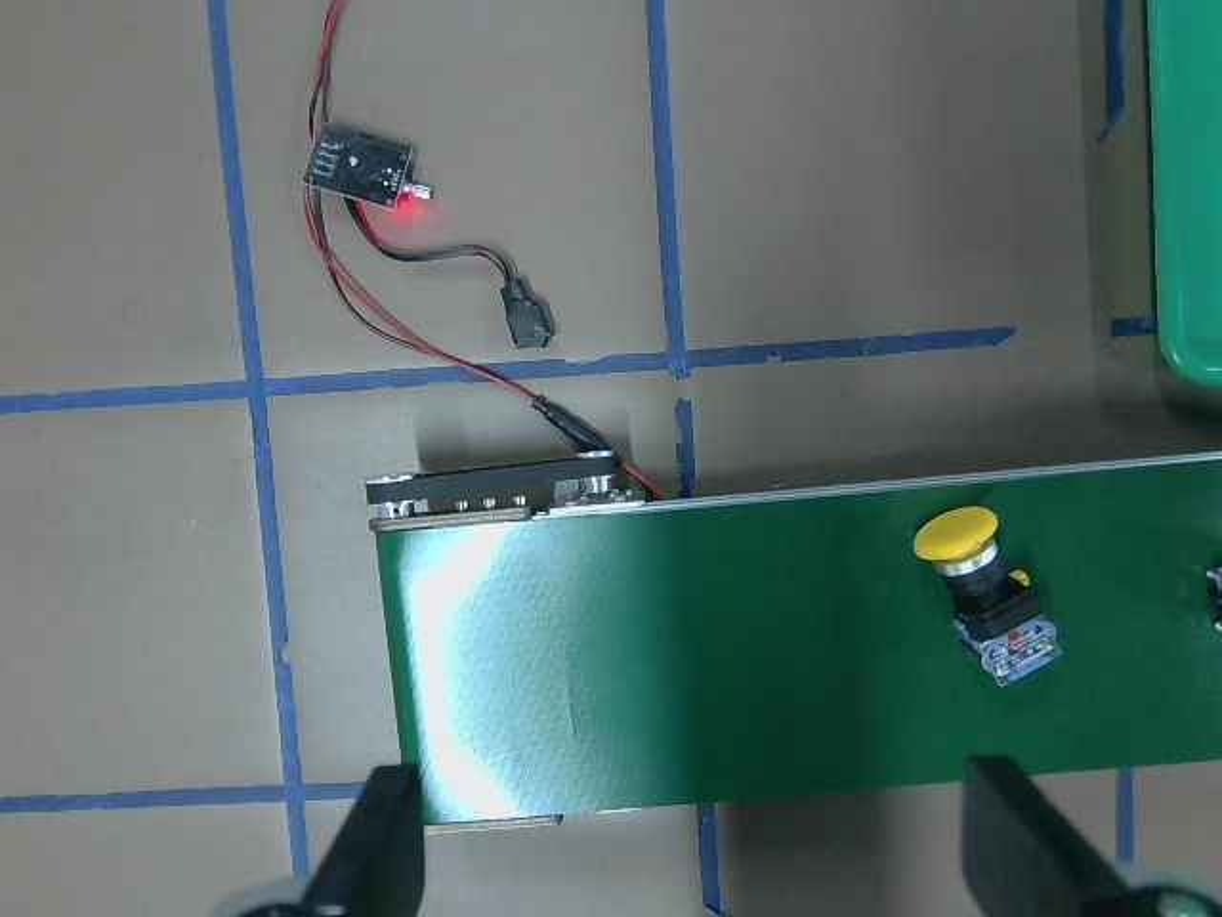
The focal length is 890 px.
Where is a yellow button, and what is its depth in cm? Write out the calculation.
Pixel: (961, 533)
Edges: (916, 555), (995, 516)
Size in pixels = sqrt((995 - 916)**2 + (555 - 516)**2) = 88 px
Real size ~ 4.0 cm
Depth = focal length * real size / size in pixels = 890 * 4.0 / 88 = 40.5 cm
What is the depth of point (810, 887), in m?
0.516
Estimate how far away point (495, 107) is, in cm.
48.5
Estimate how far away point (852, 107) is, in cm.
47.9
